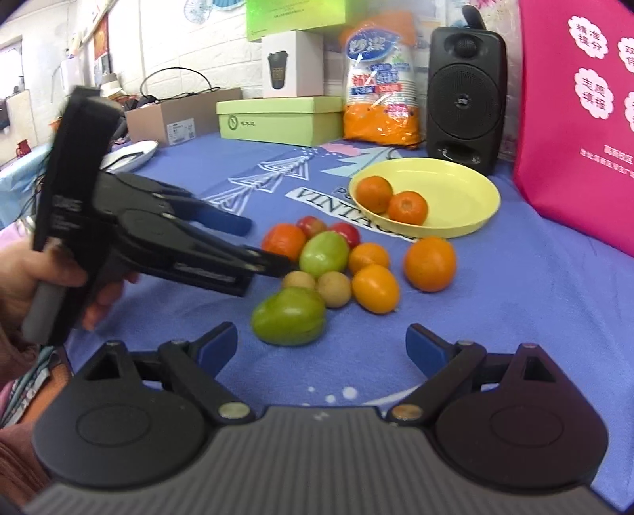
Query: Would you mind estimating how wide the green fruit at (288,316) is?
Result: 46 mm
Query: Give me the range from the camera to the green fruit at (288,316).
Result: 171 mm
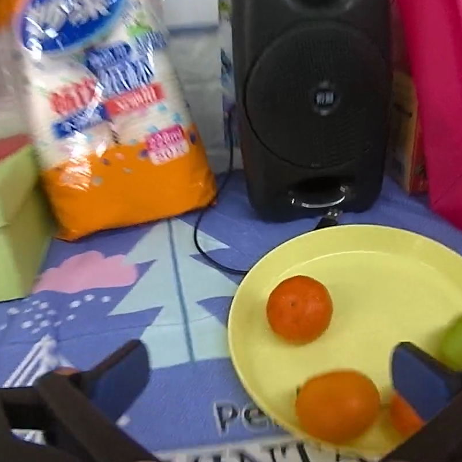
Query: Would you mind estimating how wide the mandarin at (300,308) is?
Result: 43 mm
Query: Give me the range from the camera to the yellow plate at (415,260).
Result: 321 mm
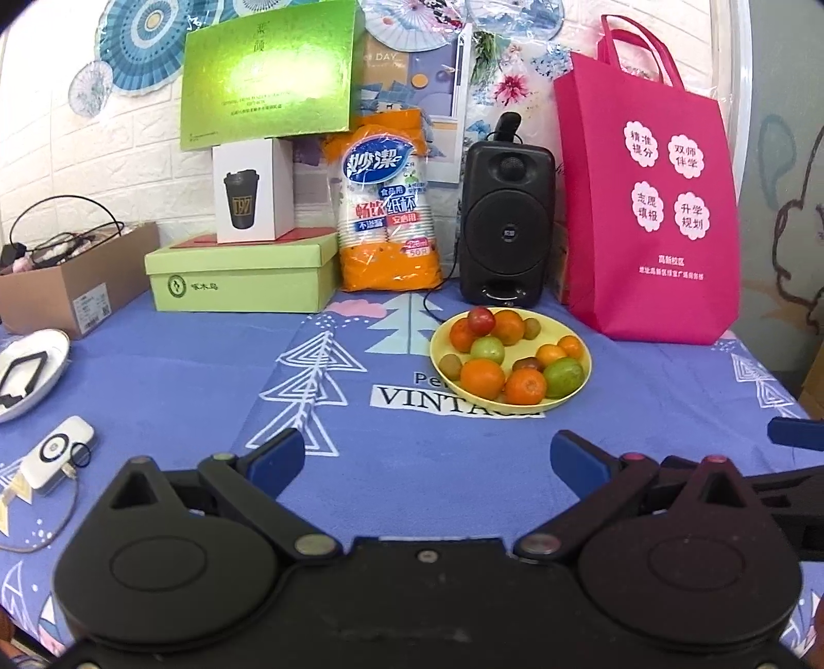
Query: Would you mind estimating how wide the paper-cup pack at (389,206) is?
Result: 128 mm
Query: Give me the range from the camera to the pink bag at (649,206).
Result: 455 mm
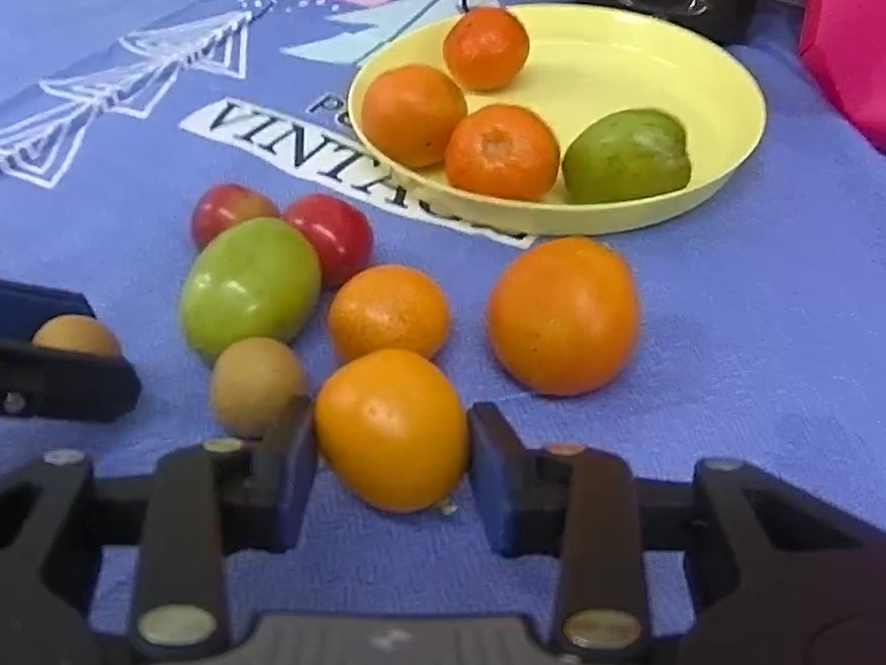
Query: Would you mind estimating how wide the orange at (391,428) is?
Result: 27 mm
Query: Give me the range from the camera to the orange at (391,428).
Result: 122 mm
